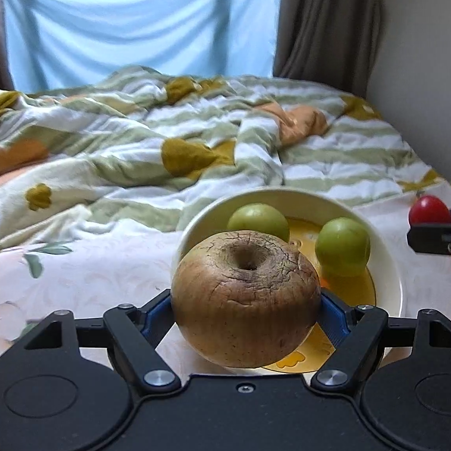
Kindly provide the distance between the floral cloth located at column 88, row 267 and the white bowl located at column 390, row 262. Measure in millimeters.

~283 millimeters

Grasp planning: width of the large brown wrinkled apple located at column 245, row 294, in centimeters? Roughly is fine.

It measures about 6 centimeters.

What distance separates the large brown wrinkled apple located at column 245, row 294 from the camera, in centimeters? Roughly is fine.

Somewhere near 11 centimeters.

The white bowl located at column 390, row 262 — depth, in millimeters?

It's about 243 millimeters away.

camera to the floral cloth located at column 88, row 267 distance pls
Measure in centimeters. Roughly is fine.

The depth is 25 centimeters.

